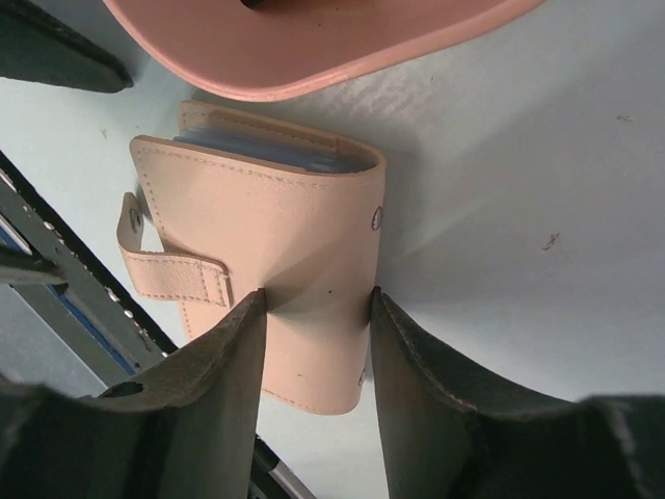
Tell me if the holder at pixel (263, 208) is beyond 27 cm from the camera. Reply YES or NO.
=> NO.
How far are the surface at (65, 247) and the holder at pixel (263, 208) from each other? No need to be exact.
=> 18 cm.
Find the depth of the surface at (65, 247). No need to be exact.
=> 25 cm.
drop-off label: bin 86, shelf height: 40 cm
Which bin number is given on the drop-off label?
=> The drop-off label gives bin 86.
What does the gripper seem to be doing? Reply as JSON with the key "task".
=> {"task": "gripping or reaching to pick up a folded card holder"}
The surface at (85, 411) closer than the surface at (351, 389)? Reply YES or NO.
=> YES.
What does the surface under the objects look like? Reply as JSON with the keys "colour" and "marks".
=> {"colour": "pale grey or white", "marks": "a few small dark specks"}
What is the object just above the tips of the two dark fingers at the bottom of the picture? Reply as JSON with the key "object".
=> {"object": "a tan or pinkish wallet-like card holder with a snap strap"}
